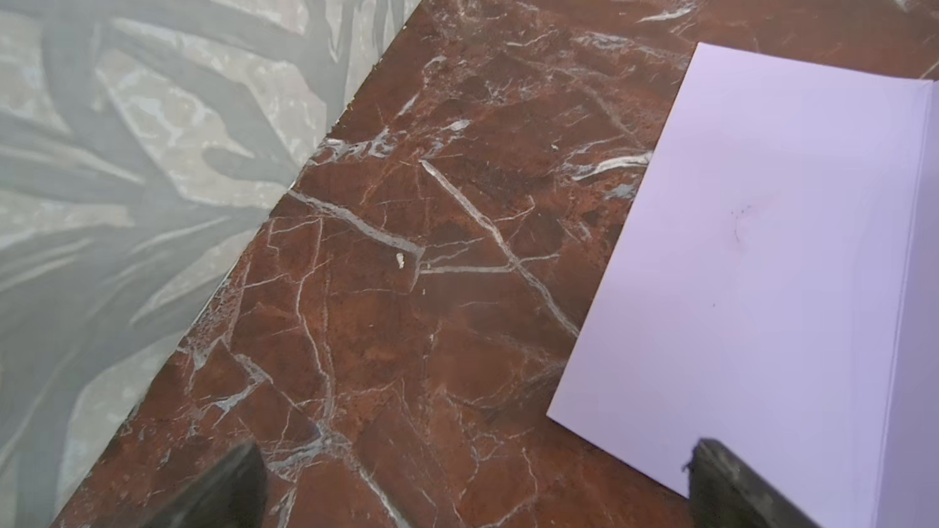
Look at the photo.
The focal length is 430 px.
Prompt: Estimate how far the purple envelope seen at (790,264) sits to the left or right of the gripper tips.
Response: I'd say 5 inches to the right.

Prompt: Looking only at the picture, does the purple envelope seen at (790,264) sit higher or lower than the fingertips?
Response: The purple envelope seen at (790,264) is higher in the picture.

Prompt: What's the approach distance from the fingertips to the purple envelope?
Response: About 4 inches along the axis.

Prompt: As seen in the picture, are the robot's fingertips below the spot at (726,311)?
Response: Yes.

